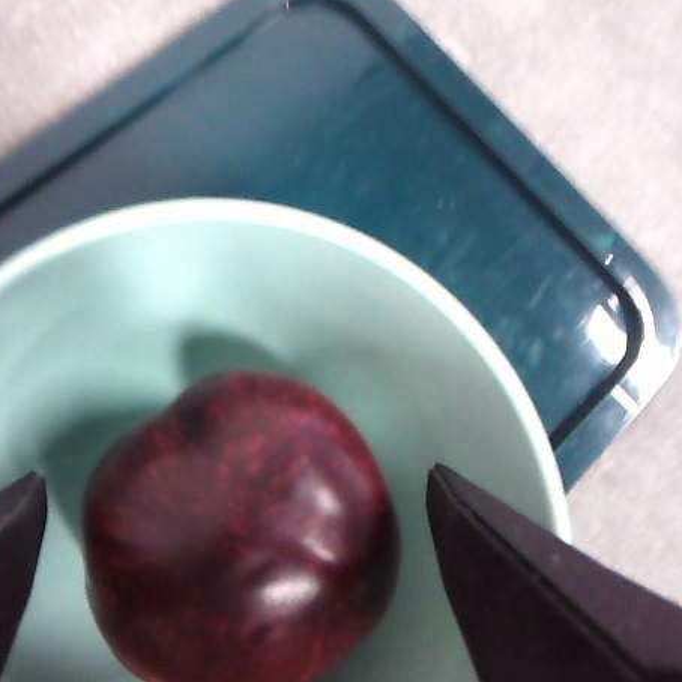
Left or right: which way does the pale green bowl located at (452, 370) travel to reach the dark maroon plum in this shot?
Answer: left
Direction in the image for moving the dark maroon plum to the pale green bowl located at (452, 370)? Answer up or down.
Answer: up
